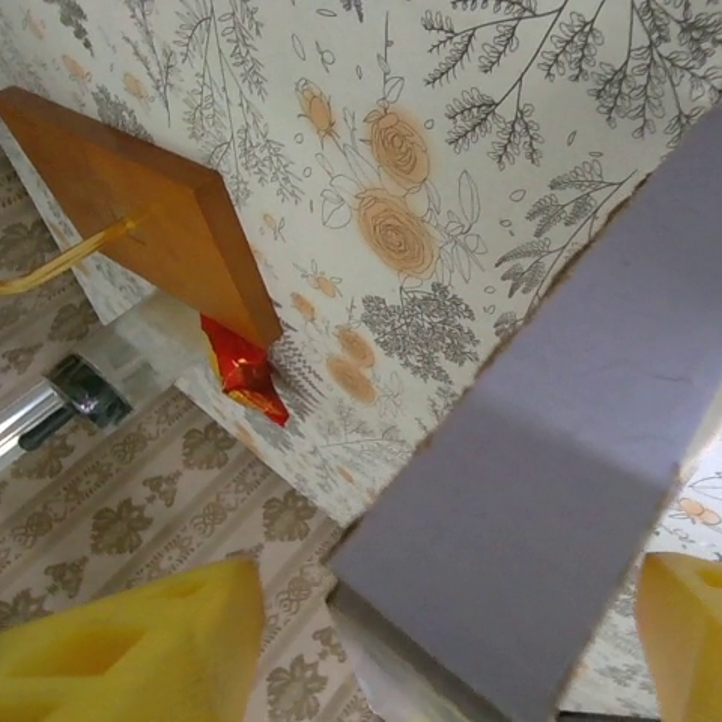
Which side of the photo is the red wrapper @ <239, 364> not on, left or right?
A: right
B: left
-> A
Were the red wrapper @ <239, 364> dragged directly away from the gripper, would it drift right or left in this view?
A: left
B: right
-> A
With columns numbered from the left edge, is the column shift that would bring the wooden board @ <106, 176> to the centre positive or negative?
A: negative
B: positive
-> B
